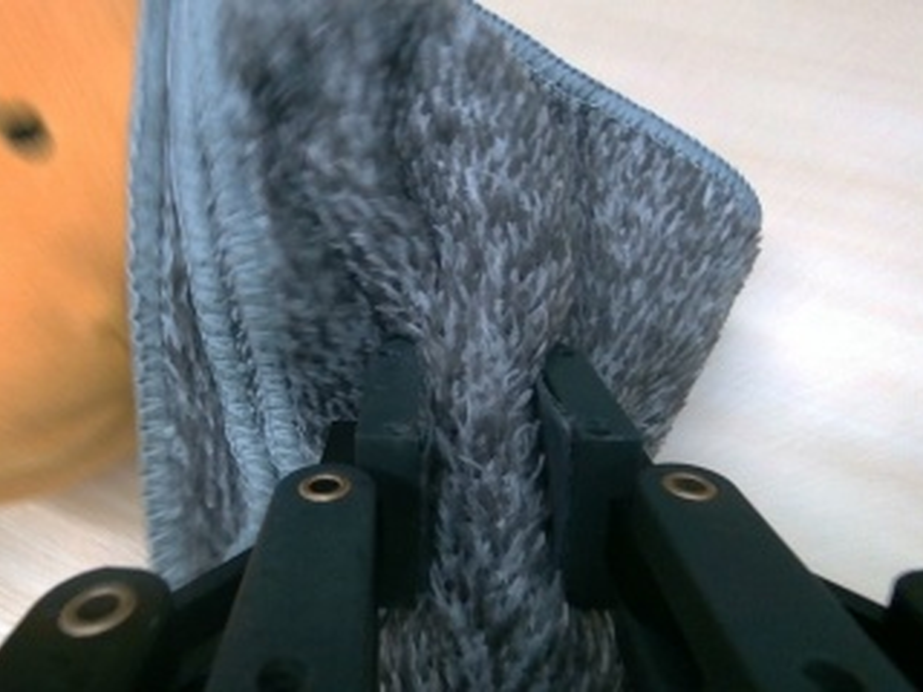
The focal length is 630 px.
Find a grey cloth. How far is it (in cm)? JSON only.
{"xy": [442, 272], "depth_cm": 9.1}
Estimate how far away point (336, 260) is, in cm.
9.4
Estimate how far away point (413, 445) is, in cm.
7.2
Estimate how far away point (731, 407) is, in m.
0.15
